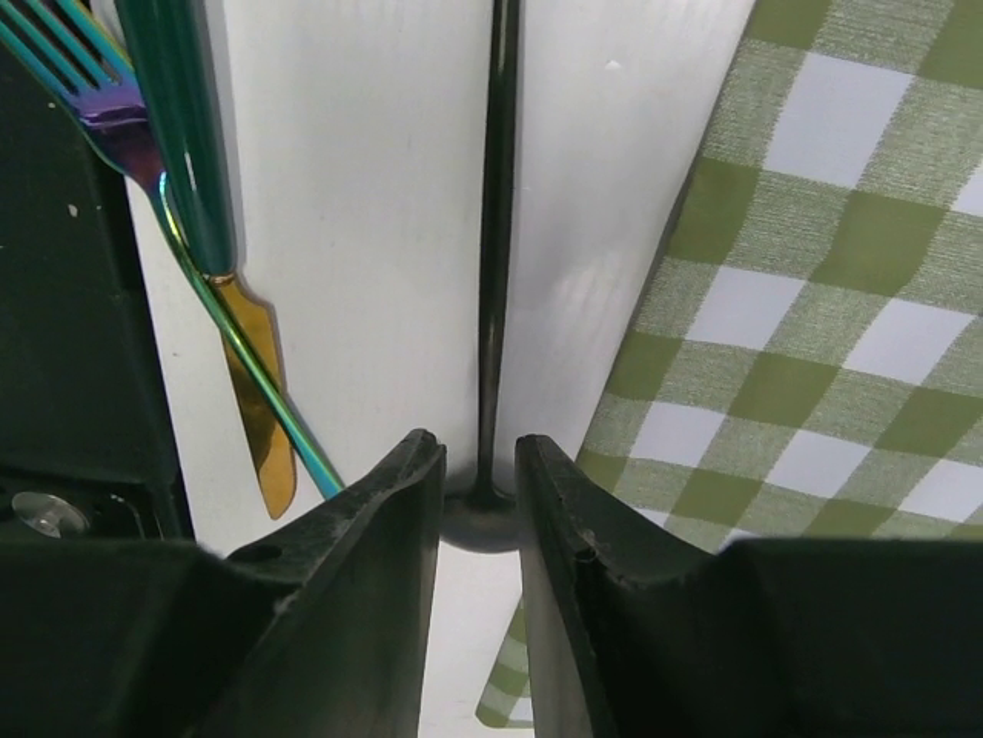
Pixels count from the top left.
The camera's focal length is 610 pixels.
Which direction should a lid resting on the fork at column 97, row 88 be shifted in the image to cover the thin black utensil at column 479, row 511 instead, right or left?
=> right
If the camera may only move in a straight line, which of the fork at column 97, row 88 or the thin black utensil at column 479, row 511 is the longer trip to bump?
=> the thin black utensil
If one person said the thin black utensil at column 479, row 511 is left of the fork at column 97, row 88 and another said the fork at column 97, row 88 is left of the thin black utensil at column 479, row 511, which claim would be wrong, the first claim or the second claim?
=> the first claim
